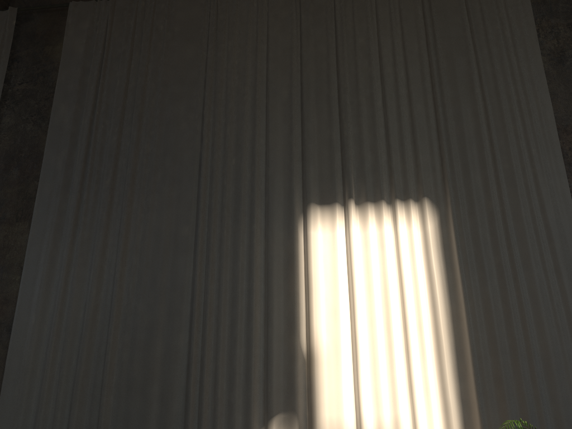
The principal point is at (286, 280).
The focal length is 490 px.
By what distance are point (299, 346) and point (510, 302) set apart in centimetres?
273

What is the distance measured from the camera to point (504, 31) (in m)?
7.54

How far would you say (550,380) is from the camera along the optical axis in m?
5.92

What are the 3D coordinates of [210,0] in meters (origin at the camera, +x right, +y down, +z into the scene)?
(-1.29, -4.77, 8.36)

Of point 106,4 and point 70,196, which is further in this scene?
point 106,4

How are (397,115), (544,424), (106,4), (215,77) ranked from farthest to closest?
(106,4), (215,77), (397,115), (544,424)

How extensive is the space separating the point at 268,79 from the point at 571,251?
5051 mm

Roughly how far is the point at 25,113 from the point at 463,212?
23.7ft

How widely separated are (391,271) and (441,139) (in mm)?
2114

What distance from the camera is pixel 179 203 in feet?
23.6

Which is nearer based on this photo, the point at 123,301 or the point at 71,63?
the point at 123,301

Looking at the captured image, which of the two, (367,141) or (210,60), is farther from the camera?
(210,60)

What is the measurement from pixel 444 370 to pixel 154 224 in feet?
14.6

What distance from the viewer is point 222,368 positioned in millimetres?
6358

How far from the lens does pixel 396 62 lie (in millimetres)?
7528

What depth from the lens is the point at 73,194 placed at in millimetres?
7432

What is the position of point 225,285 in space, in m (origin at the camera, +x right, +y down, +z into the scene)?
(-0.83, 0.07, 6.72)

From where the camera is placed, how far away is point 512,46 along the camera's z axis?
24.5ft

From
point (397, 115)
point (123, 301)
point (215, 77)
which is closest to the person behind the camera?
point (123, 301)

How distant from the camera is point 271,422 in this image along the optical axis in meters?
6.05

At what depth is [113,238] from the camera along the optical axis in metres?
7.16

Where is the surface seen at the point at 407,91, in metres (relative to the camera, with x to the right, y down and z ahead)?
(1.83, -2.86, 7.41)

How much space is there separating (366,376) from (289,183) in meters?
2.93
